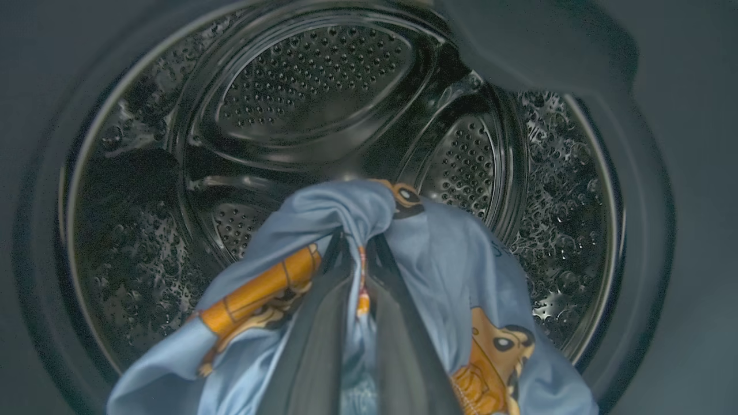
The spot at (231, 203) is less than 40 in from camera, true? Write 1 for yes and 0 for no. 1
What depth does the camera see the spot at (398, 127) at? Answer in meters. 0.396 m
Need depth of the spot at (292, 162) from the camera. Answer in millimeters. 404 mm
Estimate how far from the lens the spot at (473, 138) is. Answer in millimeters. 403 mm
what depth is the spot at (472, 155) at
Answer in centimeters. 41.0 cm
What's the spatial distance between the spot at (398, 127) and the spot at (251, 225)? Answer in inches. 10.1 in
